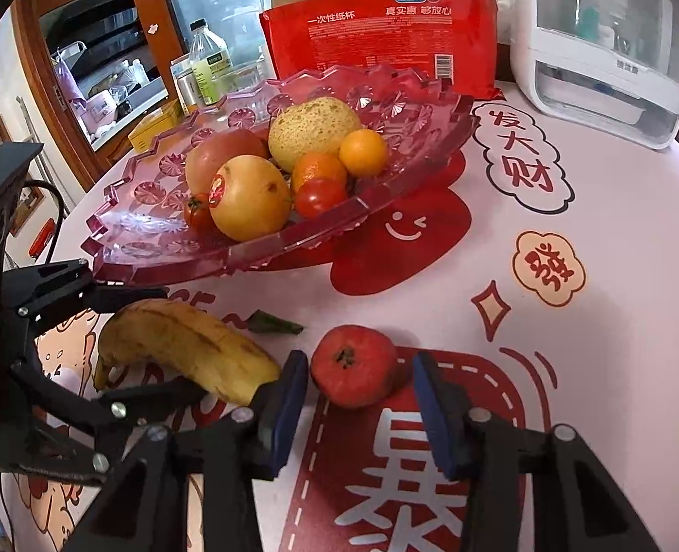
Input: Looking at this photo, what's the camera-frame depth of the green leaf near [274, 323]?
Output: 15.6 centimetres.
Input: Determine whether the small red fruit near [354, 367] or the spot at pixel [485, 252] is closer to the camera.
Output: That's the small red fruit near [354, 367].
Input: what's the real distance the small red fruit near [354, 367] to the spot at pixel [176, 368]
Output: It comes to 9.0 centimetres.
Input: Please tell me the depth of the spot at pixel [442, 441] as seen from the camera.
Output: Approximately 7.2 centimetres.
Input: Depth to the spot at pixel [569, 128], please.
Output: It's roughly 24.0 centimetres from the lens.
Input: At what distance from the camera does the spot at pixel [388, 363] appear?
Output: It's 10.7 centimetres away.
